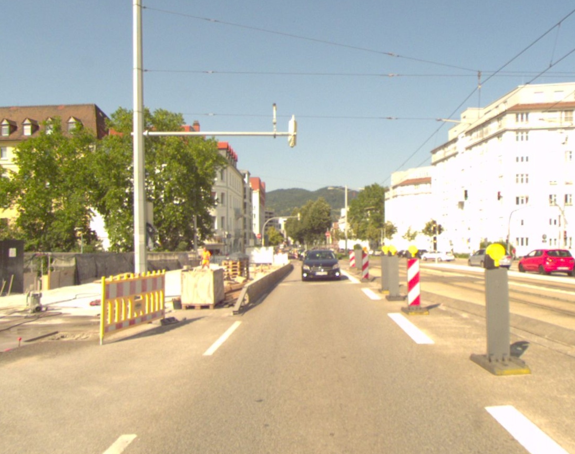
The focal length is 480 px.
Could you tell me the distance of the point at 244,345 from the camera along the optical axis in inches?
322

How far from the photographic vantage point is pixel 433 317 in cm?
1006

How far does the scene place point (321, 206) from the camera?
77349mm

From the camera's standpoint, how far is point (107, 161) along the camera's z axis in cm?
4566

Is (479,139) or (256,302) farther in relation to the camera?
(479,139)

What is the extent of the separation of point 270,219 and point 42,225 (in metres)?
27.5

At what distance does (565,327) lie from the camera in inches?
317

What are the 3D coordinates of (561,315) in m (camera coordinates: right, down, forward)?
(5.60, 1.81, 9.31)

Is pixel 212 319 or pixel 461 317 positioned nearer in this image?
pixel 461 317

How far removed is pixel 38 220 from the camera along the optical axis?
54082 mm

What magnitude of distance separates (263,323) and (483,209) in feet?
220

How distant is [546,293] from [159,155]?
126 ft

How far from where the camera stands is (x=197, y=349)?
26.2 feet

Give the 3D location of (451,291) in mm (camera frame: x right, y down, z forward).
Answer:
(5151, 2030, 14537)

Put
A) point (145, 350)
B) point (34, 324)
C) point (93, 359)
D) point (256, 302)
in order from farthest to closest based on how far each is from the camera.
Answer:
point (256, 302), point (34, 324), point (145, 350), point (93, 359)

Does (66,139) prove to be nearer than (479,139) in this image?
Yes

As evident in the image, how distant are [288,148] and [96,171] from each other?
34881mm

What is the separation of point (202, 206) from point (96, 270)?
24.5 m

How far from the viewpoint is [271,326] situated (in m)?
9.80

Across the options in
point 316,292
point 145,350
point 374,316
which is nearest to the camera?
point 145,350

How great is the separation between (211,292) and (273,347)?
14.5 ft

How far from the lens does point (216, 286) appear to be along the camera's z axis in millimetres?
12368

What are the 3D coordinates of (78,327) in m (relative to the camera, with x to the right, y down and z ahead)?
(-4.72, 2.32, 11.18)
